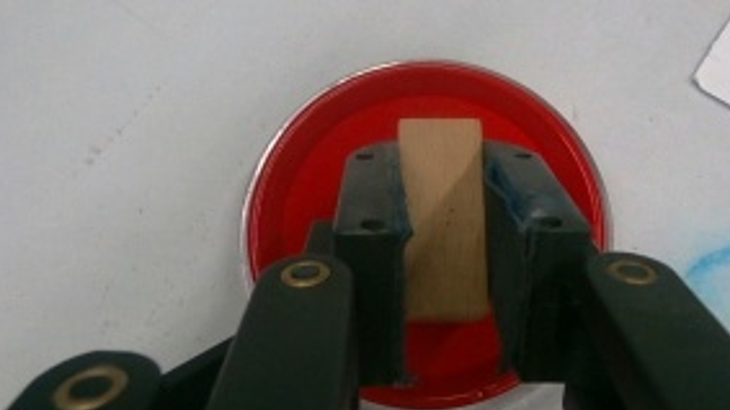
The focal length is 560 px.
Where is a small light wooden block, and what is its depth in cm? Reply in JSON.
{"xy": [439, 143], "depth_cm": 10.3}
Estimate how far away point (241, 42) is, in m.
0.146
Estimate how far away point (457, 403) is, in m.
0.111
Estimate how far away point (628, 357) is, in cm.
6.4
